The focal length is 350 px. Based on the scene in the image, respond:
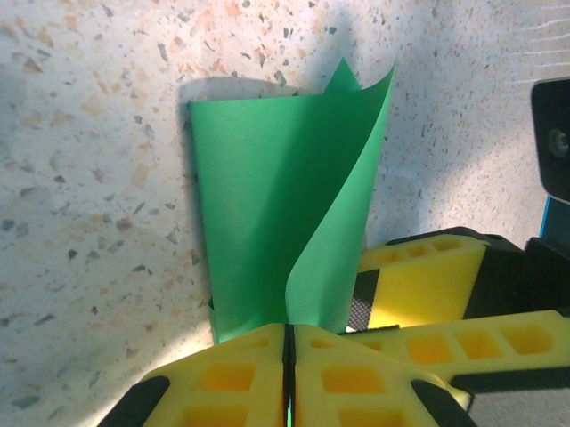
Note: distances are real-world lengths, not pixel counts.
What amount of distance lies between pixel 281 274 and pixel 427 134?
117mm

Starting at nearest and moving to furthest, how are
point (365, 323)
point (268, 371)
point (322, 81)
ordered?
point (268, 371) → point (322, 81) → point (365, 323)

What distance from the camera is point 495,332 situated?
0.087 meters

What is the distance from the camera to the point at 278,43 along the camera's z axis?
9.7 cm

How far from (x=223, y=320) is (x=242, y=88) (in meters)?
0.065

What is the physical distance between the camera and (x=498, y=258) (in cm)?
13.0

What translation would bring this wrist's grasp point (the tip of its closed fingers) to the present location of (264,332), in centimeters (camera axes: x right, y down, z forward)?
(-0.6, -0.6, -1.2)

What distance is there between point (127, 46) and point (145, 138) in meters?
0.019

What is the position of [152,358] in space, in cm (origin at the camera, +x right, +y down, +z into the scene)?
(-3.4, 3.8, 9.0)

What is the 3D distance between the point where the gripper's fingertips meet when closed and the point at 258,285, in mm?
18

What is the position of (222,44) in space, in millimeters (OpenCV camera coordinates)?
(-16, -42, 85)

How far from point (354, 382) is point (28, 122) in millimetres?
78

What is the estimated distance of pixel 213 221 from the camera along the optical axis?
0.090m

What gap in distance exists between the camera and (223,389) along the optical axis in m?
0.068

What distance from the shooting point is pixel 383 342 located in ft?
0.307

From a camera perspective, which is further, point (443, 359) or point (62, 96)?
point (443, 359)

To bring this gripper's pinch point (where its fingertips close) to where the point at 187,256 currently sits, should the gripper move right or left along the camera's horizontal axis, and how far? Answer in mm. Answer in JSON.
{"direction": "left", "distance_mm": 27}

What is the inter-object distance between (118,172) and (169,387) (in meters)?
0.045

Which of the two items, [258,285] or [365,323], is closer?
[258,285]

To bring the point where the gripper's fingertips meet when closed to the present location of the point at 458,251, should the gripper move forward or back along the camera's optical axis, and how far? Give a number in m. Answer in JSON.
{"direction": "forward", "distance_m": 0.039}

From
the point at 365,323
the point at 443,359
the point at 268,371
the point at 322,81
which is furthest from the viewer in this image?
the point at 365,323

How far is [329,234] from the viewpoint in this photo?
0.097 meters

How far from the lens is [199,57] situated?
8.2 centimetres

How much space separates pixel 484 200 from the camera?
0.868 ft

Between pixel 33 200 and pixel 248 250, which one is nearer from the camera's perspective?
pixel 33 200

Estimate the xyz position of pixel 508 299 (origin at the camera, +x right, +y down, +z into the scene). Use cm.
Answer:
(8.8, 3.4, 13.4)

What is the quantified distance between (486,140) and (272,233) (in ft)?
0.684
